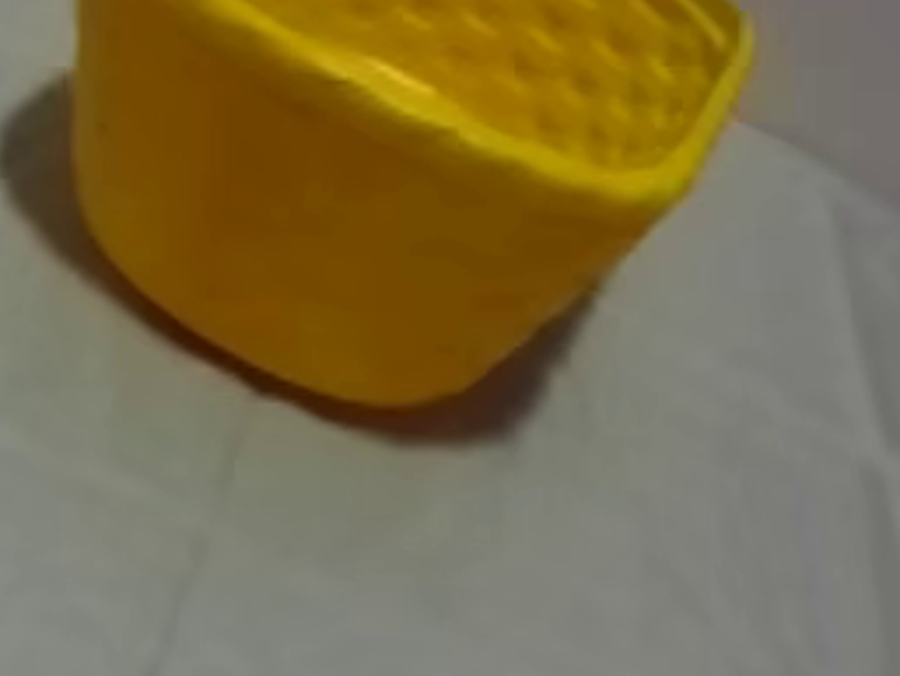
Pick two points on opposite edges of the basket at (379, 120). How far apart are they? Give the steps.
True span ≈ 17.9 cm
Edges: (71, 126), (726, 126)
Span in pixels = 726 - 71 = 655 px
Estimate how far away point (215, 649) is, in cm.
31.4
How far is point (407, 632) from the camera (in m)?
0.338
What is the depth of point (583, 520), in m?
0.386
